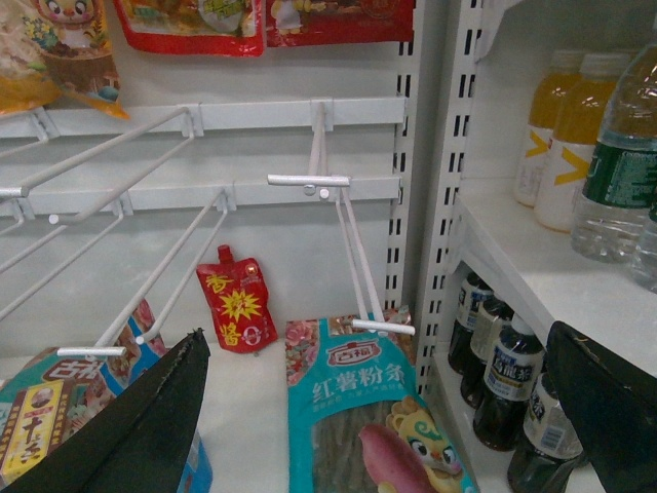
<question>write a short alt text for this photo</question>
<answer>packaged food and bottled drinks on white store shelves</answer>
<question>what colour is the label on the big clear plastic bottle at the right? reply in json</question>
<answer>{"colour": "green"}</answer>
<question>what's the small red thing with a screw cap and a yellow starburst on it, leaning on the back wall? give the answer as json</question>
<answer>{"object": "spouted pouch"}</answer>
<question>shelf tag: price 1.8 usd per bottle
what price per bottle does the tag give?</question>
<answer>1.8 usd</answer>
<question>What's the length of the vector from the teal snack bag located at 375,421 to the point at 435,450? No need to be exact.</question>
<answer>Straight line: 3 inches.</answer>
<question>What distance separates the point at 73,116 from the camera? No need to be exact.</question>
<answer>Estimated at 18 inches.</answer>
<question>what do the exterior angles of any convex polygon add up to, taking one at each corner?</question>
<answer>they always add up to 360 degrees.</answer>
